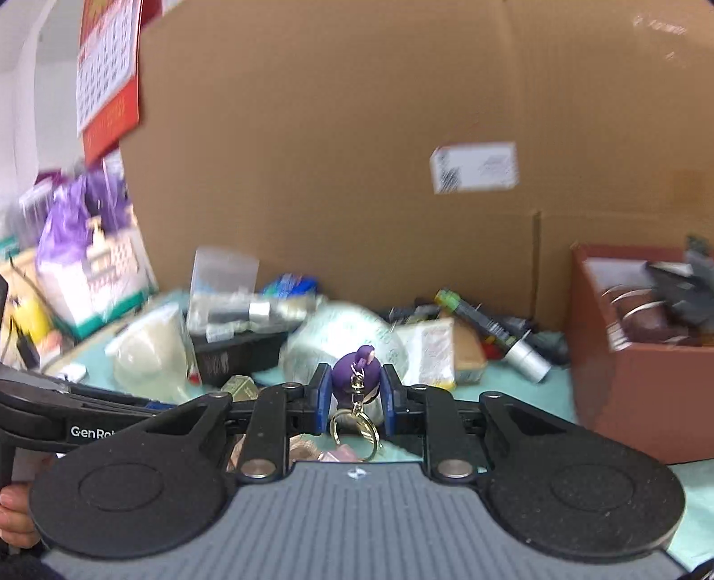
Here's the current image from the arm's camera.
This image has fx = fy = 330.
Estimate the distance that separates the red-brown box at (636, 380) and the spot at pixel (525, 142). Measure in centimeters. 22.2 cm
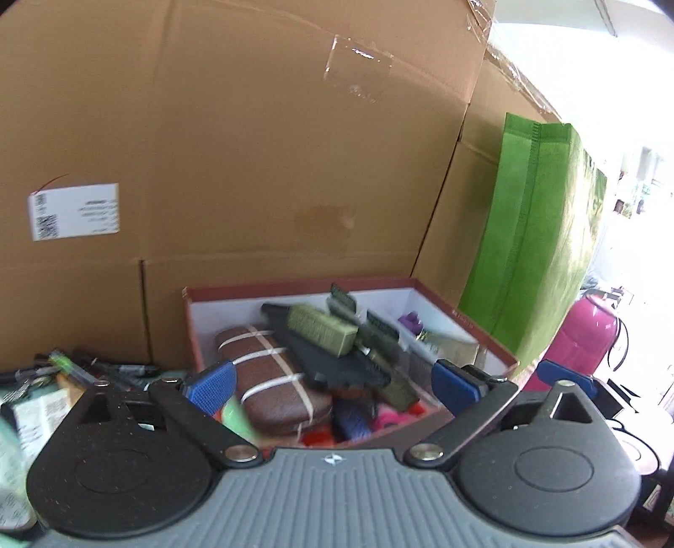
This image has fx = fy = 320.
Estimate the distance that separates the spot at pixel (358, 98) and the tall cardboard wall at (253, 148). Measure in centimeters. 10.4 cm
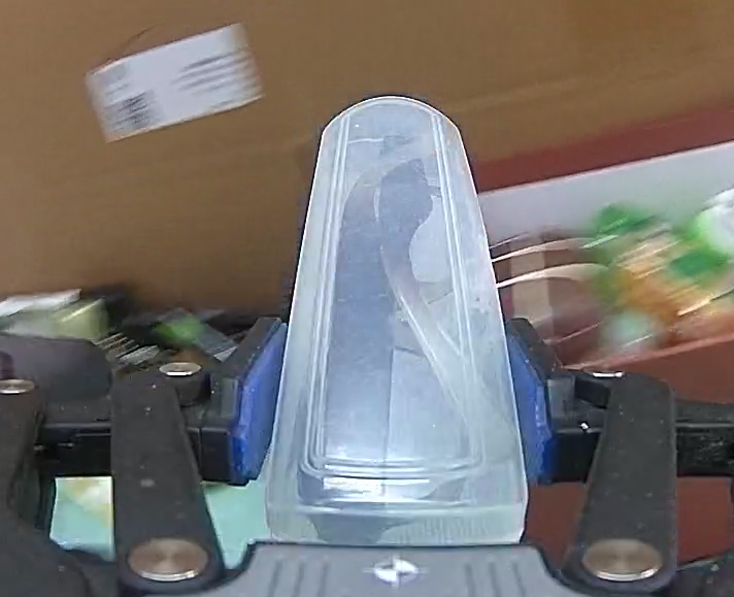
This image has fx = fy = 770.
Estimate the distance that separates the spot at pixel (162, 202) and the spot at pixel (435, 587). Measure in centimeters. 36.2 cm
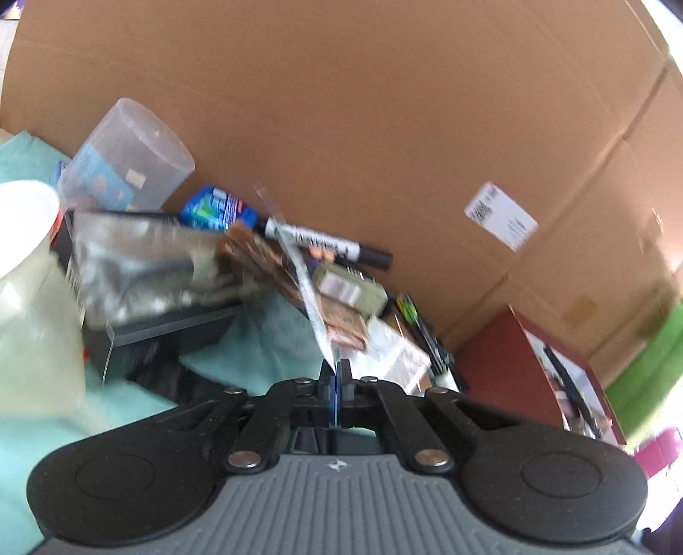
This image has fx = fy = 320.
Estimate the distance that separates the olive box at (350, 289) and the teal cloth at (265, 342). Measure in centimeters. 8.0 cm
